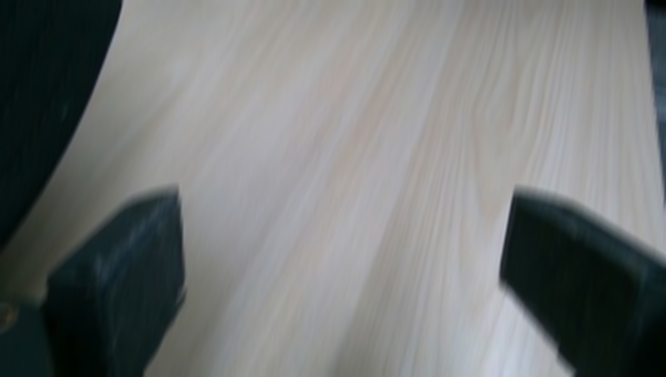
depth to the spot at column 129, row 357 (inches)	2.7
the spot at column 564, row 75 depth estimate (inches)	9.5
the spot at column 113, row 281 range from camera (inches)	2.5
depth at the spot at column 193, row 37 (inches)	9.4
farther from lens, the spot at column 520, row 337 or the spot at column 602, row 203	spot at column 602, row 203
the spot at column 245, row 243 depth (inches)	6.5
